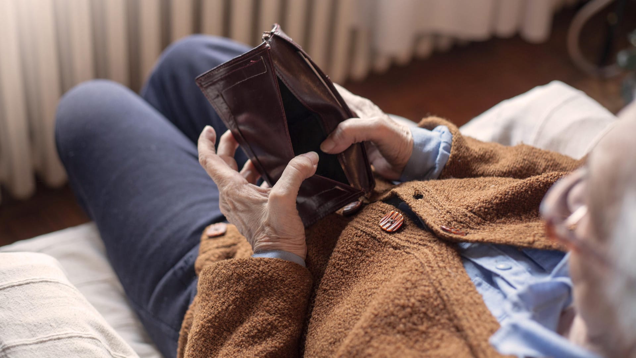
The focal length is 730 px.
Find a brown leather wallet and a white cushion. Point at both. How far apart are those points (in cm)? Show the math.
Brown leather wallet: pixel (288, 120), depth ≈ 71.5 cm
White cushion: pixel (545, 120), depth ≈ 88.2 cm
Gap in the image plane ≈ 30.4 cm
Depth gap = 88.2 - 71.5 = 16.7 cm
Distance = √(gap in the image plane² + depth gap²) = √(30.4² + 16.7²) = 34.7 cm
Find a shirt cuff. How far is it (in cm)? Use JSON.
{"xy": [428, 154], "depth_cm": 77.3}
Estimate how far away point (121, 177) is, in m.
0.835
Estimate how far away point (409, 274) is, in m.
0.638
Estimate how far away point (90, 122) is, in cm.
87.9
